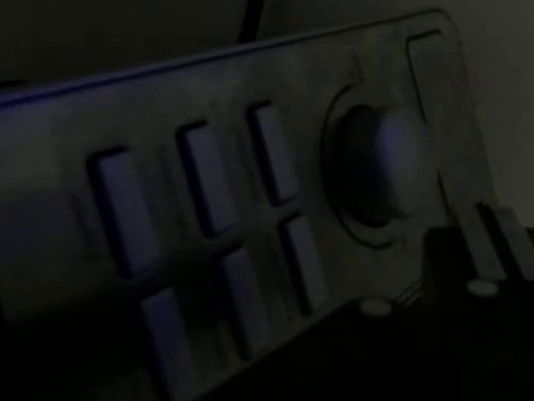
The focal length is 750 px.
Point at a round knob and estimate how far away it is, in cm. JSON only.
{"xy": [378, 141], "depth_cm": 19.8}
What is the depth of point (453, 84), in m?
0.260
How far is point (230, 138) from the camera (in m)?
0.167
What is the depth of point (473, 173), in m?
0.265
